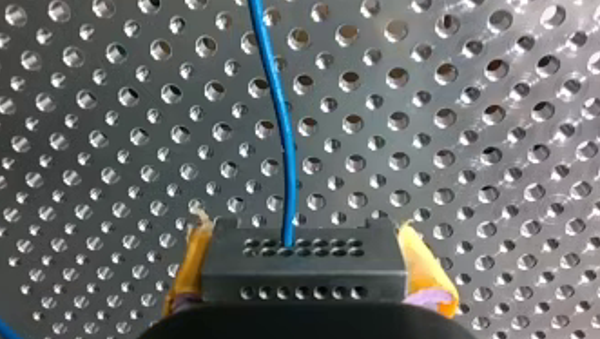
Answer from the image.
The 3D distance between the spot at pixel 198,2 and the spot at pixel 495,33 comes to 0.122 meters.
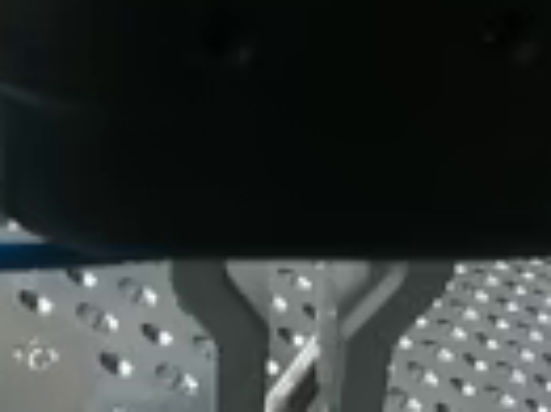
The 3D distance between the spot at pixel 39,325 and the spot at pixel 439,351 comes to 0.135 meters.
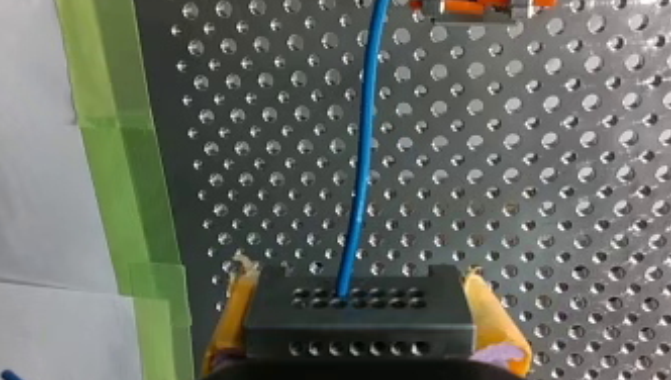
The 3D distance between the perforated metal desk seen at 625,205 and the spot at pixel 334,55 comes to 0.185 meters.
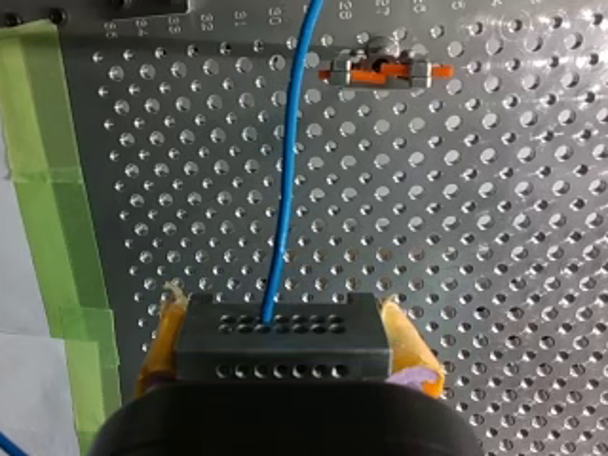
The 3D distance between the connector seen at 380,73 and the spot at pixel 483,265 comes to 0.212 meters.
